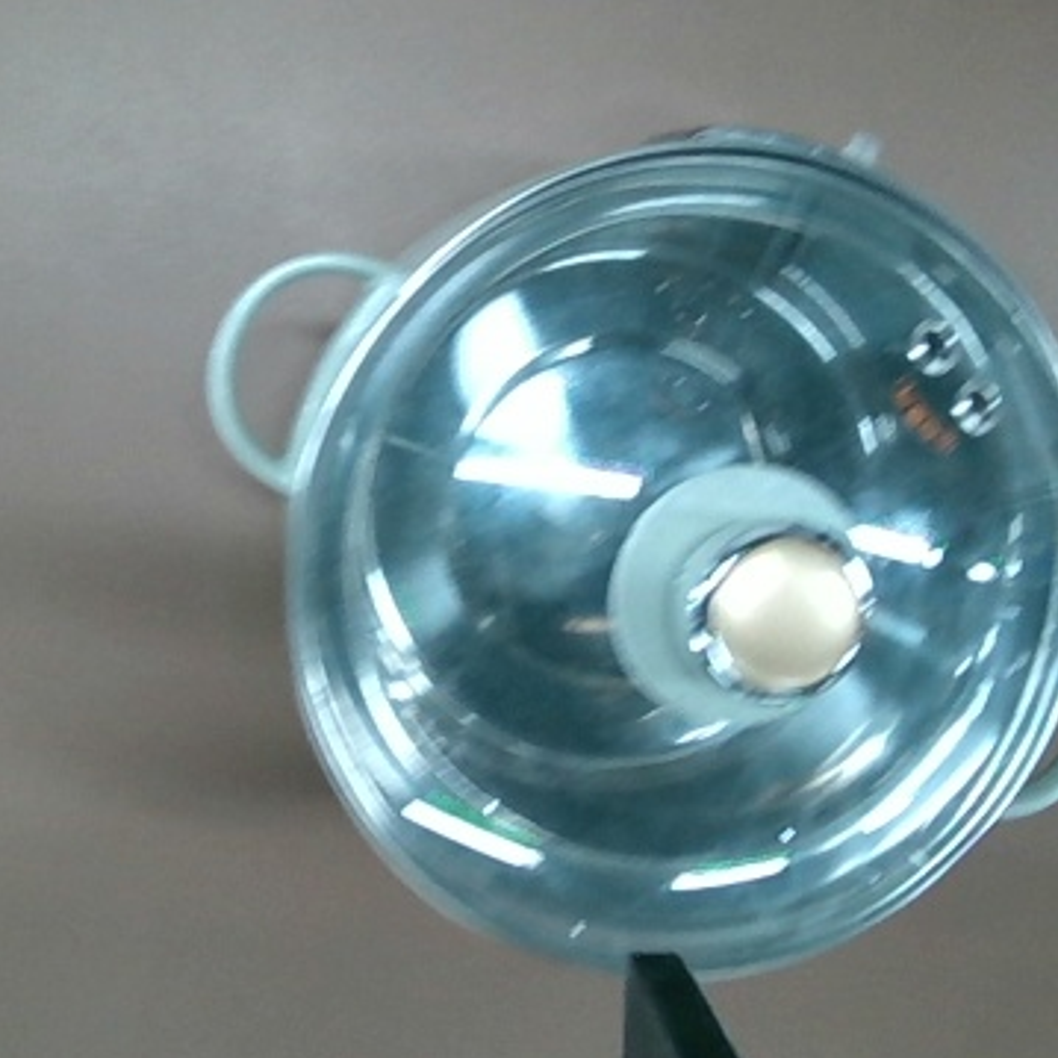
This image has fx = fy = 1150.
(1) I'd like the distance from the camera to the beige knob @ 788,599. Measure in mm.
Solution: About 272 mm from the camera.
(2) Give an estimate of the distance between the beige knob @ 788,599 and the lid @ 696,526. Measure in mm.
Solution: About 29 mm.
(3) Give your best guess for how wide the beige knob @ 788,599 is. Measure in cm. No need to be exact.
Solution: Close to 4 cm.
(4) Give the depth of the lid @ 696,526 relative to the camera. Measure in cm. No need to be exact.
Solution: The depth is 29 cm.
